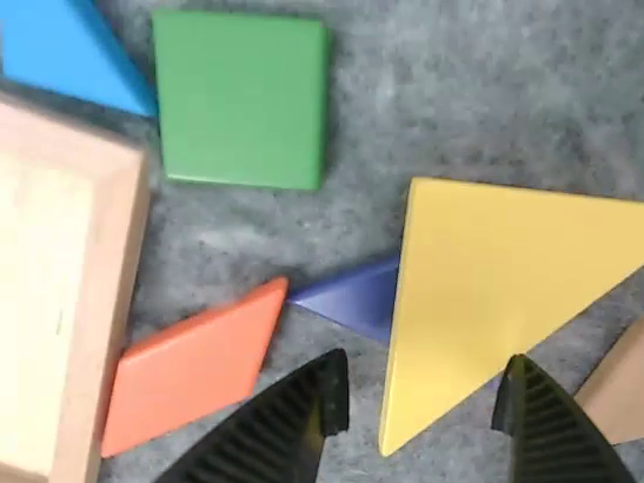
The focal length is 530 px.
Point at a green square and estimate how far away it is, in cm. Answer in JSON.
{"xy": [241, 98], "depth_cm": 11.6}
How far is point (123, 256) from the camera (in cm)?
13.0
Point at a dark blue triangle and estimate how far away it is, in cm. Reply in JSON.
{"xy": [352, 298], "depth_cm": 13.7}
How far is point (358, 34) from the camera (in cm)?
11.9
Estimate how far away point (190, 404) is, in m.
0.146
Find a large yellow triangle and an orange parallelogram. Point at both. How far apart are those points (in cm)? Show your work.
Large yellow triangle: pixel (504, 276), depth ≈ 13.0 cm
Orange parallelogram: pixel (188, 365), depth ≈ 14.1 cm
Offset across the image ≈ 8.5 cm
Depth offset = 14.1 - 13.0 = 1.1 cm
Straight-line distance = √(offset across the image² + depth offset²) = √(8.5² + 1.1²) = 8.6 cm
